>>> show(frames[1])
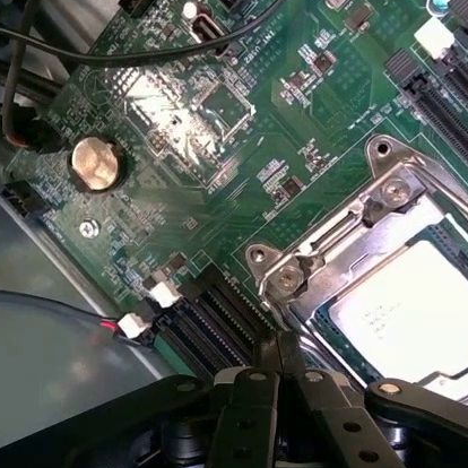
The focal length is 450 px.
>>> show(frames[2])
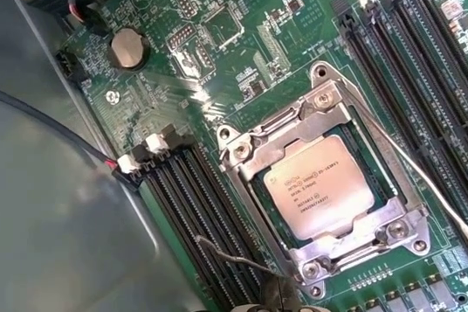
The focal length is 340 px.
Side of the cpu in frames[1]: right.
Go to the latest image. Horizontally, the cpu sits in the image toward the right.
